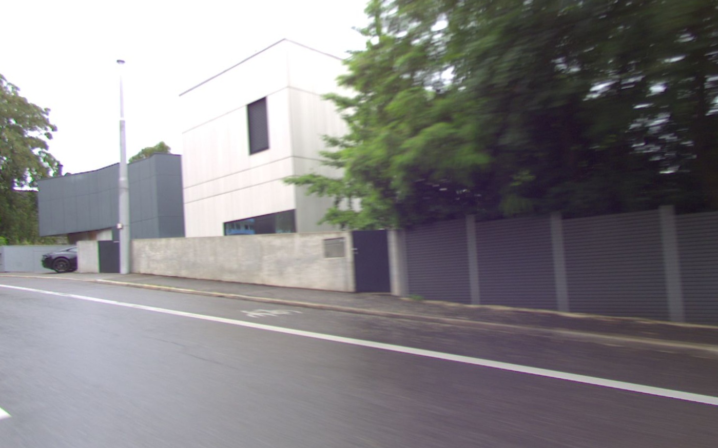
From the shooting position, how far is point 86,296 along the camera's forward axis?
50.5 feet

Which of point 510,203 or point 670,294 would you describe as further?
point 510,203

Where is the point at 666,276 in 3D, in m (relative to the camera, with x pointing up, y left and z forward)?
(-0.81, -4.88, 7.89)

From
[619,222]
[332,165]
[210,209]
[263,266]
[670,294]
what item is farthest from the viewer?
[210,209]

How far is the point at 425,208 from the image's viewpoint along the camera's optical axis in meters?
10.9

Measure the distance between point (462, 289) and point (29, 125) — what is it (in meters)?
42.0

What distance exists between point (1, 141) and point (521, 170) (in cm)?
4193

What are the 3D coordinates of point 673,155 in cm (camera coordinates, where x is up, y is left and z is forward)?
(135, -634, 1009)

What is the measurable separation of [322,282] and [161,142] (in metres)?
18.9

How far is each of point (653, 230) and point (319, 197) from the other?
36.7ft

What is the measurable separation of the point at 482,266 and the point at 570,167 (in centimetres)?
250

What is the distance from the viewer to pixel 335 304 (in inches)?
436

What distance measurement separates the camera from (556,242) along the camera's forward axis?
9136mm

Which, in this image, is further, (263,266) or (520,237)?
(263,266)

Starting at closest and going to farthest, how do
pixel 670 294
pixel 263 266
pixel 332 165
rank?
pixel 670 294, pixel 263 266, pixel 332 165

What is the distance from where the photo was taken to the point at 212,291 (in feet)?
47.4

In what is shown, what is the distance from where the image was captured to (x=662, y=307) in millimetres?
7894

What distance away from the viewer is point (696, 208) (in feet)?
27.3

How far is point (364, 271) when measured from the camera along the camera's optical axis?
478 inches

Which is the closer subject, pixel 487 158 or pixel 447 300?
pixel 487 158

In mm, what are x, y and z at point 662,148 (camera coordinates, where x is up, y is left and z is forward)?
(1455, -5997, 9904)

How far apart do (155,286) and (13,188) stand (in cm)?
3128

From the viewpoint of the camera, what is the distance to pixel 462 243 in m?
10.5
